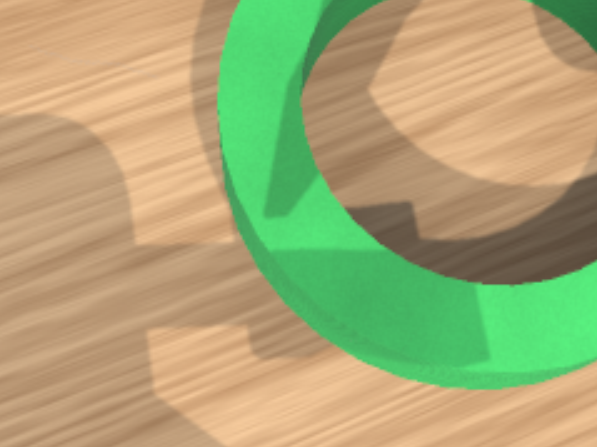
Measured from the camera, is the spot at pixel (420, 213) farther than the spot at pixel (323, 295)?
yes
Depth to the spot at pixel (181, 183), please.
0.230 m
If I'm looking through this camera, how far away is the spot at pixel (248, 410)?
0.218 m
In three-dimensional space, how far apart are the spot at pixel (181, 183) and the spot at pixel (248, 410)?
0.049 m
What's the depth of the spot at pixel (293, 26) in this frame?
0.214 m
